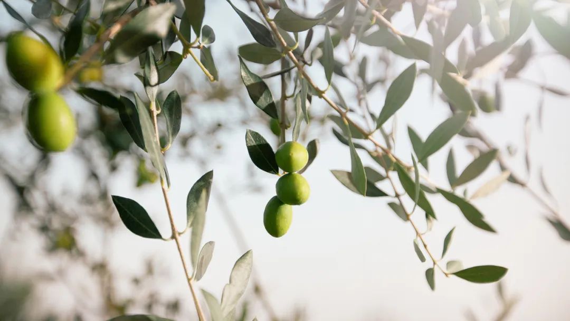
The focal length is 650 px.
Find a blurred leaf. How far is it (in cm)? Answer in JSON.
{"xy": [151, 141], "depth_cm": 27.7}
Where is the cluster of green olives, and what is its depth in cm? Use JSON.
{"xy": [42, 91], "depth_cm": 23.6}
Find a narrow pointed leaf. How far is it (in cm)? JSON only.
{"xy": [135, 218], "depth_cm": 31.9}
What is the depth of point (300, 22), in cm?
35.3
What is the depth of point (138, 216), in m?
0.32
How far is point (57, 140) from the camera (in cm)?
24.1
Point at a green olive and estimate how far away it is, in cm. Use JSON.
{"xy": [33, 64], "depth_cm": 23.2}
